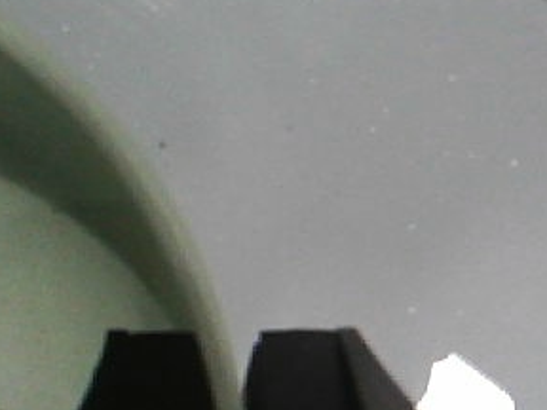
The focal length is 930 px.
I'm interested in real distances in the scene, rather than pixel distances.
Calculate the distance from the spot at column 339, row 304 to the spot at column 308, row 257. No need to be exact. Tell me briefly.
Roughly 1 cm.
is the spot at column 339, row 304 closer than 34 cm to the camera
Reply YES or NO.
YES
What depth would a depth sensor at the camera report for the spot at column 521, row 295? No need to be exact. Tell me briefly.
16 cm from the camera.
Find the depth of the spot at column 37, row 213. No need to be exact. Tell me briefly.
Around 15 cm.
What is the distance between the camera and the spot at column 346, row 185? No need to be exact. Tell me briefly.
16 cm from the camera.
